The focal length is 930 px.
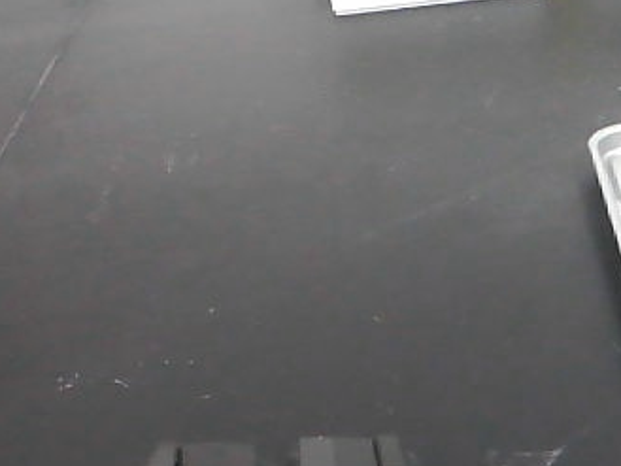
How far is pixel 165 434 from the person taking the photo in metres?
0.304

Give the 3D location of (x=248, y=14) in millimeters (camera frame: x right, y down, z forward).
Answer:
(-41, -143, 614)

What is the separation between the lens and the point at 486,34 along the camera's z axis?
53.7cm

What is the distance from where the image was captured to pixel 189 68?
21.66 inches

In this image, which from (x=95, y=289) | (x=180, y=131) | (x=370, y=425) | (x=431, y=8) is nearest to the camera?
(x=370, y=425)

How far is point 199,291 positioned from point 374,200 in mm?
91

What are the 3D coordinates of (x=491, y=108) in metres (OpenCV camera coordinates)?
(0.089, -0.061, 0.464)

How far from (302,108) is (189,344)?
18.8 centimetres

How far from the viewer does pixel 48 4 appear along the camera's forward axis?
2.233 feet

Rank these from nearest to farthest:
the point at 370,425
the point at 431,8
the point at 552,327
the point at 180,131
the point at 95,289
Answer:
the point at 370,425 → the point at 552,327 → the point at 95,289 → the point at 180,131 → the point at 431,8

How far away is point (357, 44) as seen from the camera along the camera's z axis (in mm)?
549

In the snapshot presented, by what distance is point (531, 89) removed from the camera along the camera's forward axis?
1.564 feet

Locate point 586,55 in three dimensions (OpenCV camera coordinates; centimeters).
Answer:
(14.4, -9.3, 50.1)

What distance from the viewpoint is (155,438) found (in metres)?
0.303

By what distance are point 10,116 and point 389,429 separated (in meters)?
0.329

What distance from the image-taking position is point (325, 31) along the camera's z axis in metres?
0.571

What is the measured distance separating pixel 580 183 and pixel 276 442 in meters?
0.183

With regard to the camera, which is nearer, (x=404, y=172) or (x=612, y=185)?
(x=612, y=185)

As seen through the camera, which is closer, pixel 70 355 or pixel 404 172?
pixel 70 355

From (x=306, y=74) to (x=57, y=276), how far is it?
0.203 m

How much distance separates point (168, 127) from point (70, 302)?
148 mm

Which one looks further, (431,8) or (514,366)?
(431,8)

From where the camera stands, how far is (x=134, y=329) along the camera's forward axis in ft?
1.153
